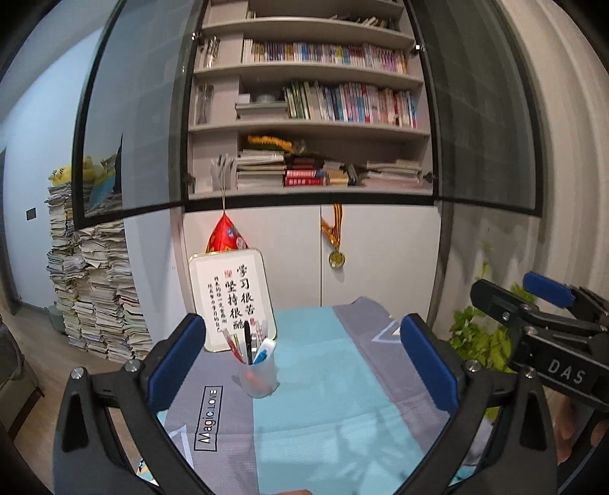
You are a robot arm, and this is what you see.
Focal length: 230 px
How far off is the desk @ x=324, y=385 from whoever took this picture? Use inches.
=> 16.2 inches
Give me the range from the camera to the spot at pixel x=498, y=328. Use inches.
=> 21.3 inches
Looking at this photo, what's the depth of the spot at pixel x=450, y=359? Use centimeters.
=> 7.0 centimeters
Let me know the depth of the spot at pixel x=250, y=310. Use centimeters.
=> 55.8 centimeters
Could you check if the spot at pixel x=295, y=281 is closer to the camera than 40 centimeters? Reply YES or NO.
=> NO
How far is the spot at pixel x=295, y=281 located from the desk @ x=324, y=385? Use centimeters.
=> 51.2 centimeters
